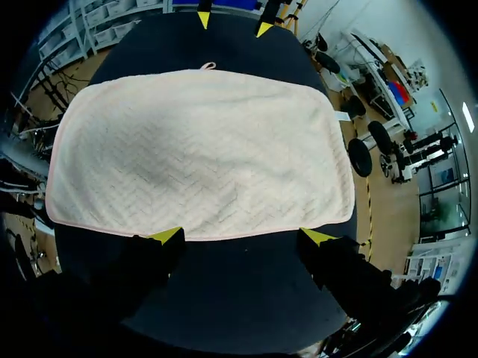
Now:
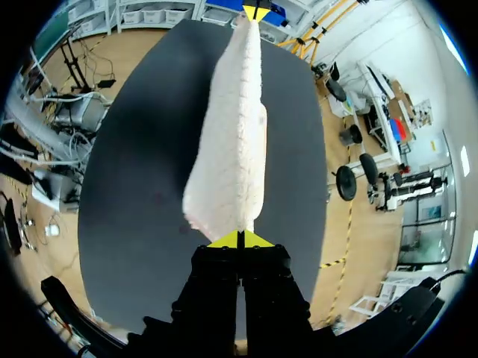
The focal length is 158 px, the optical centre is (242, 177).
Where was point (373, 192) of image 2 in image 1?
[387, 164]
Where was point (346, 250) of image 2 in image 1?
[370, 230]
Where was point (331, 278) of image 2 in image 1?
hidden
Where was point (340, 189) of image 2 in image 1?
[355, 165]
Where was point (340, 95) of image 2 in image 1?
[333, 67]
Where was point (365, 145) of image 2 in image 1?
[369, 116]
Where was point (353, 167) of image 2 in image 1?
[363, 139]
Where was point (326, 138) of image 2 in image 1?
hidden
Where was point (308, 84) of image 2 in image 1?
[295, 48]
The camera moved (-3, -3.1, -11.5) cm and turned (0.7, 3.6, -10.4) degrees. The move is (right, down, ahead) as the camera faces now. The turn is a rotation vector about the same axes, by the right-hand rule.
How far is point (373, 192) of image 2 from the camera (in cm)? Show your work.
Match in image 1: (387, 164)
Lens distortion: too large to triangulate
Estimated depth ≈ 171.6 cm
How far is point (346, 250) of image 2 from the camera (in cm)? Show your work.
Match in image 1: (370, 230)
Lens distortion: too large to triangulate
Estimated depth ≈ 136.7 cm
